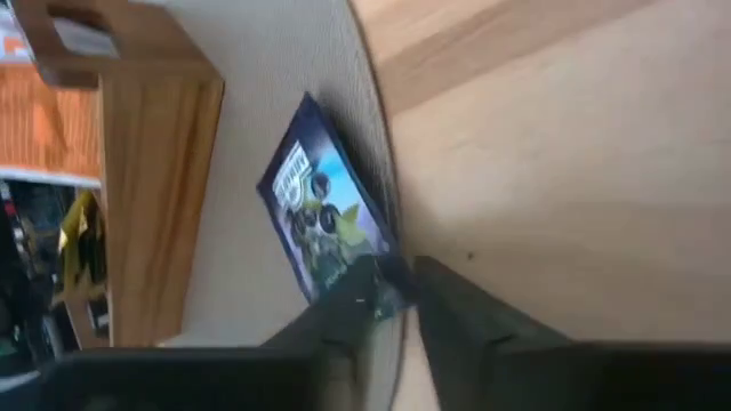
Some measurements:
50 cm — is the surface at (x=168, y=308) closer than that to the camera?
Yes.
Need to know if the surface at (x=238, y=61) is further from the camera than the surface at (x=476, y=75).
Yes.
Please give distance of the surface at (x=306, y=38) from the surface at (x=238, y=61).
4.8 cm.
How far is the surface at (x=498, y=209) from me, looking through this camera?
8.9 cm.
